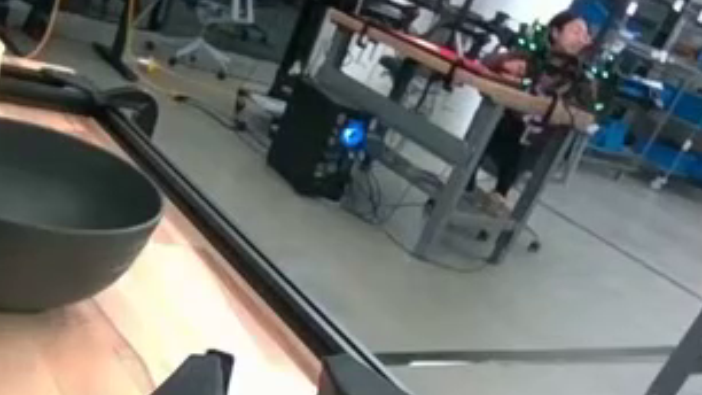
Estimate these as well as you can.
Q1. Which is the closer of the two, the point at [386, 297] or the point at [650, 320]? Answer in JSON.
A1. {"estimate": "point at [386, 297]"}

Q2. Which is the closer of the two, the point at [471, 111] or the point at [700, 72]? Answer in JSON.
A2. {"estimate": "point at [471, 111]"}

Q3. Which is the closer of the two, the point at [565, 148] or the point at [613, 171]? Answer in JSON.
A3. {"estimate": "point at [565, 148]"}

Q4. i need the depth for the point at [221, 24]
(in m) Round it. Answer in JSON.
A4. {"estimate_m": 4.5}

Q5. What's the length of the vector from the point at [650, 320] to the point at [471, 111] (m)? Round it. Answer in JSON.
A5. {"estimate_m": 1.3}

